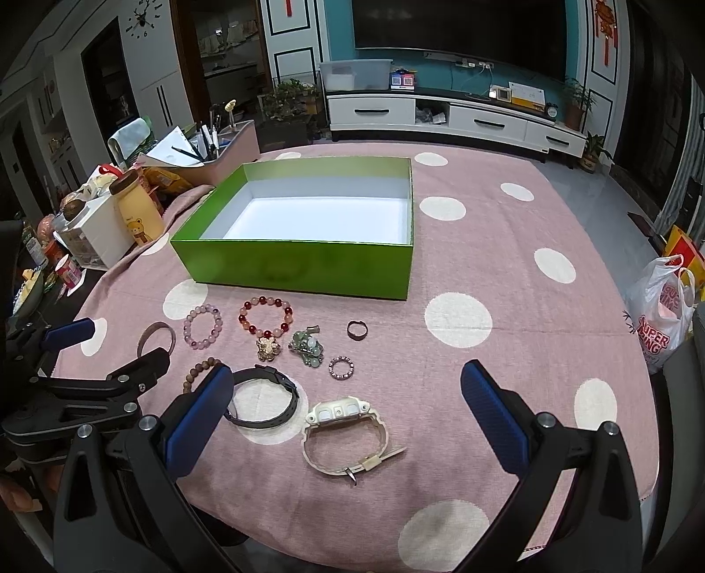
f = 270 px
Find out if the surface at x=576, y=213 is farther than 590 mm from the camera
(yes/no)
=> Yes
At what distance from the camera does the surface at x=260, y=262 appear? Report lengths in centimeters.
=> 27.2 cm
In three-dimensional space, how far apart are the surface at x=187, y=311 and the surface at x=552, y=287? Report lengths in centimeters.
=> 45.9 cm
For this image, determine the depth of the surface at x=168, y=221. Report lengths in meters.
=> 0.433 m
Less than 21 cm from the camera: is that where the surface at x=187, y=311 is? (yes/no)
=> No
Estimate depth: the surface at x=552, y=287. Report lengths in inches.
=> 10.7 in
